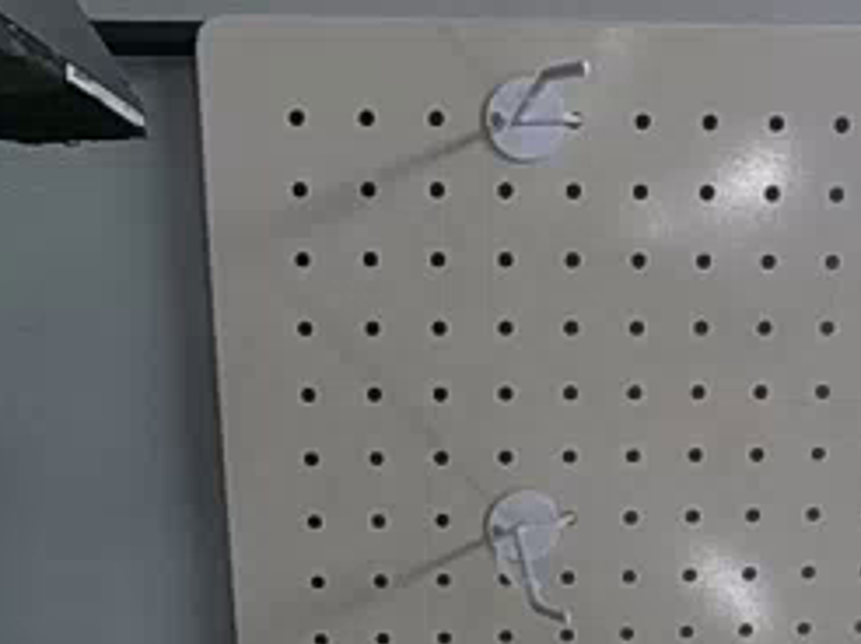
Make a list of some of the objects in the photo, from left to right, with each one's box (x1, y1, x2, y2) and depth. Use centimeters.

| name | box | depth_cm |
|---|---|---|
| white wall hook | [483, 60, 592, 161] | 31.4 |
| white wall hook | [486, 490, 574, 626] | 34.6 |

